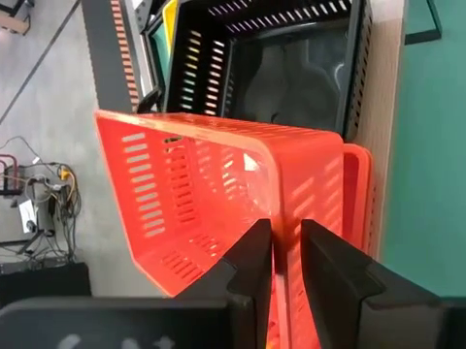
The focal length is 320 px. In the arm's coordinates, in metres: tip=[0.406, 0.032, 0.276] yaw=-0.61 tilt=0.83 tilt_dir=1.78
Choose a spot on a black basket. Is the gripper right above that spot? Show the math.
Black basket: pixel (269, 57)
Spot straight below the gripper: (349, 232)
Offset right in the image ≈ -0.081 m
Offset up in the image ≈ 0.146 m
Image right, in the arm's axes = (cos(yaw), sin(yaw)) = (cos(-0.61), sin(-0.61)) = (0.820, -0.573)
Image up, in the arm's axes = (-sin(yaw), cos(yaw)) = (0.573, 0.820)
Move = offset right × image right + offset up × image up = -0.081 × (0.820, -0.573) + 0.146 × (0.573, 0.820) = (0.017, 0.166) m
Goal = tip + move = (0.406, 0.032) + (0.017, 0.166) = (0.423, 0.198) m
Distance to move = √(0.017² + 0.166²) = 0.167 m
Lined up (within 0.02 m)? 0.167 ≥ 0.02, so no
